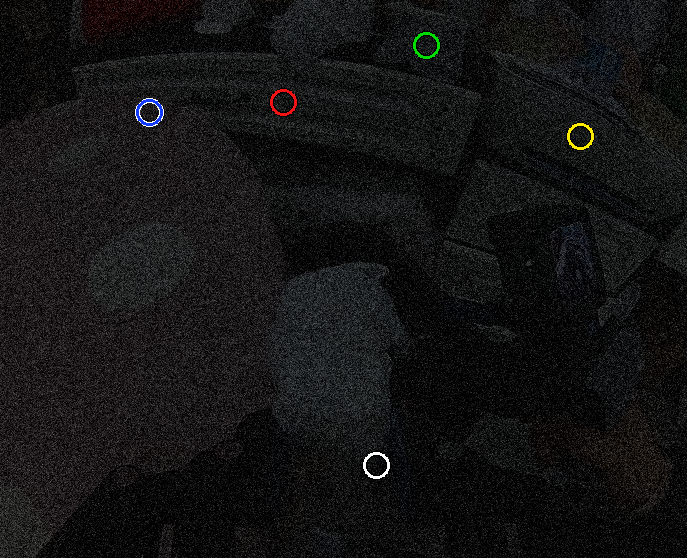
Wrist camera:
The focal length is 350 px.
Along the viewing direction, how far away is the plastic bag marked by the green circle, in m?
The z-distance from the camera to the plastic bag marked by the green circle is 0.352 m.

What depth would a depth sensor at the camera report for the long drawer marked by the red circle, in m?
From where the picture was taken, the long drawer marked by the red circle is about 0.480 m away.

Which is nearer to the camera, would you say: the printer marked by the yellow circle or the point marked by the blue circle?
Comparing the printer marked by the yellow circle and the point marked by the blue circle, the smaller distance from the camera belongs to the point marked by the blue circle.

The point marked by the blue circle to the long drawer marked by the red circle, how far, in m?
Between the point marked by the blue circle and the long drawer marked by the red circle, the distance is 0.226 m.

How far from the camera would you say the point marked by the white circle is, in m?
In camera coordinates, the point marked by the white circle has a depth of 0.092 m.

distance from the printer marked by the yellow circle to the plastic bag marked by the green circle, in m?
In the real scene, the printer marked by the yellow circle and the plastic bag marked by the green circle are separated by 0.241 m, point to point.

